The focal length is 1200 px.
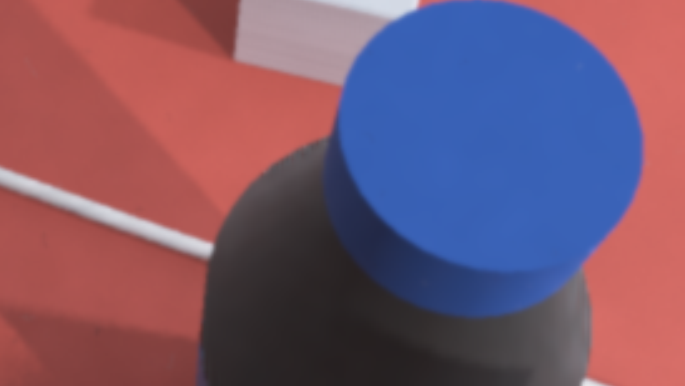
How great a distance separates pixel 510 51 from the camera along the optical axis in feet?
0.40

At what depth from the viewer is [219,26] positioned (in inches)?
12.41

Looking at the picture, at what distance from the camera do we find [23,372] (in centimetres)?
27.0

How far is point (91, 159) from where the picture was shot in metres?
0.29

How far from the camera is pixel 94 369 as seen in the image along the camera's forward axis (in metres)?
0.27

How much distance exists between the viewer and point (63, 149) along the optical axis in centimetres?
29.5

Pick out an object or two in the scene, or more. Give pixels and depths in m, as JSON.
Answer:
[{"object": "bottle", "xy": [445, 219], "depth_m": 0.114}]
